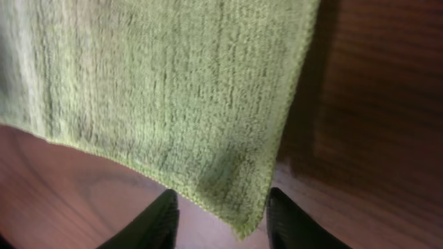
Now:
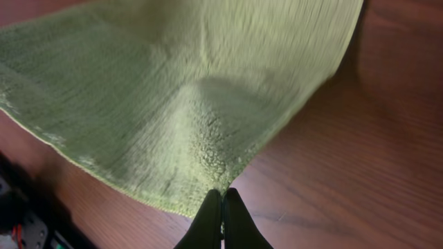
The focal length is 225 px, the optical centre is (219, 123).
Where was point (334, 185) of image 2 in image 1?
[328, 222]
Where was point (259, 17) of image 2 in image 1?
out of view
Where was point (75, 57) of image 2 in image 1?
out of view
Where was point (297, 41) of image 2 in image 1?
out of view
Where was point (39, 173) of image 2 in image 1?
out of view
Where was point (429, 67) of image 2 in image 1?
out of view
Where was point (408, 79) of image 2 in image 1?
out of view
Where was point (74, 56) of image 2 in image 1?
out of view
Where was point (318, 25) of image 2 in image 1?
out of view
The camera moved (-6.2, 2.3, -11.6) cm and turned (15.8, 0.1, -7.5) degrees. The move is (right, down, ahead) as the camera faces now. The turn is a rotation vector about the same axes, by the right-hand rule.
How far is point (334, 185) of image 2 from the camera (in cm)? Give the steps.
Same point in image 1: (328, 222)
Lens distortion: small
Without the rotation = (328, 222) rotated by (-15.8, -0.1, 7.5) degrees = (328, 326)
Shift in y = 326 - 185 = 141 px
Pixels from centre = 326 - 123 = 203 px
Depth = (focal length * move down - pixels from centre * move ahead) / shift = (225 * 2.3 - 203 * (-11.6)) / 141 = (517.5 - (-2354.8)) / 141 = 2872.3 / 141 = 20.4 cm
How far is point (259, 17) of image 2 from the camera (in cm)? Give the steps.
Same point in image 1: out of view, so can't triangulate
Depth ~ 22.9 cm
